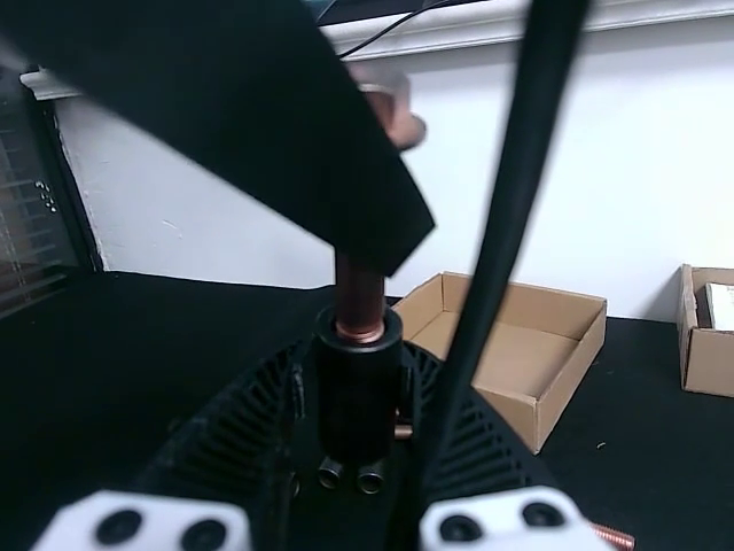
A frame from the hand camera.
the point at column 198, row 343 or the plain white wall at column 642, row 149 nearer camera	The plain white wall at column 642, row 149.
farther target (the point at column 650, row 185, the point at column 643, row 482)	The point at column 650, row 185.
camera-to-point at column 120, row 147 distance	64.3 centimeters.
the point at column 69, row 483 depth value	36.0 centimeters.
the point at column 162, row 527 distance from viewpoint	7.1 centimeters.
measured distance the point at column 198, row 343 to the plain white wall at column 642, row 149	44.3 centimeters.
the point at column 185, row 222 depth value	64.8 centimeters.
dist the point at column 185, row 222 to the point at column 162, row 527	61.5 centimeters.
